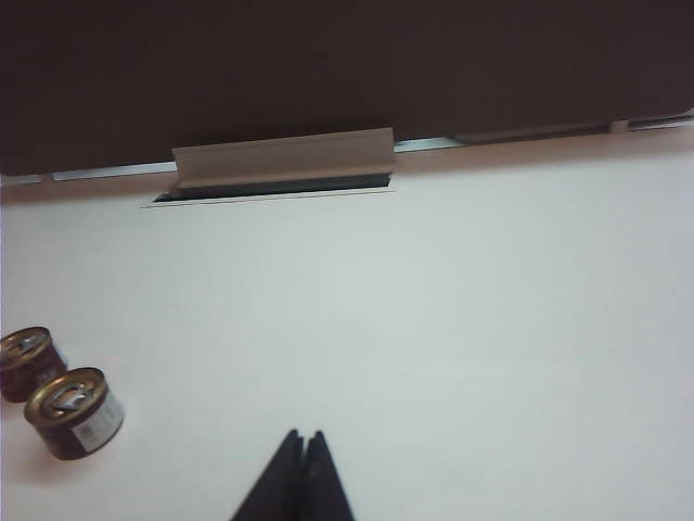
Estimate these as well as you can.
Q1. Find out if the surface at (475, 402) is farther than 200 mm from the camera
A1. yep

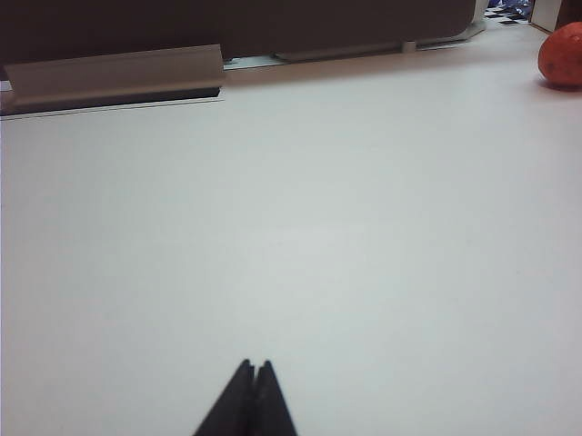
Q2. Find out if the surface at (564, 414) is farther than 500 mm from the camera
A2. nope

